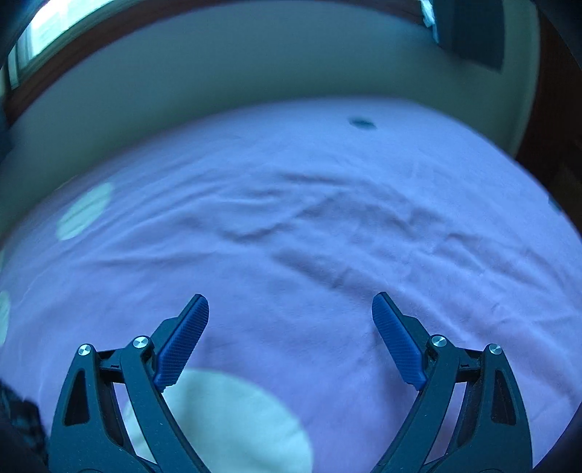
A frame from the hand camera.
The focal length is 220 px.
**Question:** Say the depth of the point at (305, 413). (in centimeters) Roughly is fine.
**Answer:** 9 cm from the camera.

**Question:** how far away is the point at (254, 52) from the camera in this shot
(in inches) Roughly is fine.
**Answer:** 13 in, roughly.

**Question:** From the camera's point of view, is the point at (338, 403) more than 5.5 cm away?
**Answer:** yep

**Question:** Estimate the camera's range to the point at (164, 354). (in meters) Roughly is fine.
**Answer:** About 0.07 m from the camera.

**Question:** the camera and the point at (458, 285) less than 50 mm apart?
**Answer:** nope

